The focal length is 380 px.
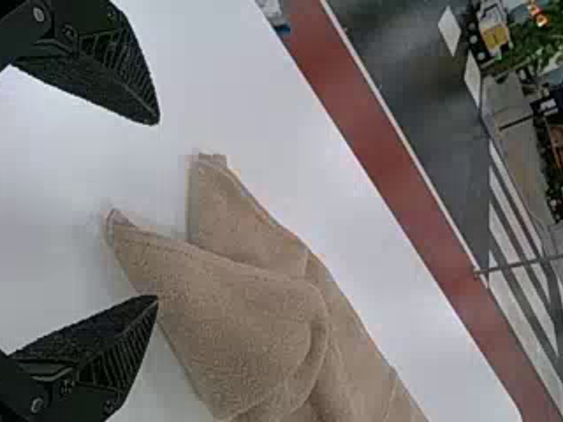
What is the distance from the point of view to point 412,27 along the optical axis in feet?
14.828

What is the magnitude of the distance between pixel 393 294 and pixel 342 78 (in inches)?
91.76

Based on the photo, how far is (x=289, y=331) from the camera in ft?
0.931

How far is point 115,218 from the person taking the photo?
273 millimetres

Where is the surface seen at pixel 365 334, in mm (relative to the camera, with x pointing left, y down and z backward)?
(-95, 141, -428)

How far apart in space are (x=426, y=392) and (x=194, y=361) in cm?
37.6

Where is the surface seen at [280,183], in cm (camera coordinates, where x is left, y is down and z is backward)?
(0.0, -3.0, -41.6)

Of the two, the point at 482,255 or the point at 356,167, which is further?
the point at 482,255

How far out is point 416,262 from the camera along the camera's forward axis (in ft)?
1.967

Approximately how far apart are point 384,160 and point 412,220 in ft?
1.579

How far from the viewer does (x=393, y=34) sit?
3840mm

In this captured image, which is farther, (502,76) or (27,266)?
(502,76)

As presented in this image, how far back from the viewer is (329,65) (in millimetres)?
2494

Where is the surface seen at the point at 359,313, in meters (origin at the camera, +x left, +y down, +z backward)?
(-0.093, 0.122, -0.447)

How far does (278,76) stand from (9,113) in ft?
1.000

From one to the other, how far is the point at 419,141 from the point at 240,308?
3.412 metres

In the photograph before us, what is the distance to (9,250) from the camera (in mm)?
223

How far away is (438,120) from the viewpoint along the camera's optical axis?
4093mm

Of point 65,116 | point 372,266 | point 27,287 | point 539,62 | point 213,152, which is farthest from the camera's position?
point 539,62

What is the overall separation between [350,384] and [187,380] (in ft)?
0.608

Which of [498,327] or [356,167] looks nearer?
[356,167]

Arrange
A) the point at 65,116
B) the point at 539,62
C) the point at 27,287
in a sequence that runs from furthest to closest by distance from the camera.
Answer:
1. the point at 539,62
2. the point at 65,116
3. the point at 27,287

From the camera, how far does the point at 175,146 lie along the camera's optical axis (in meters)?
0.329
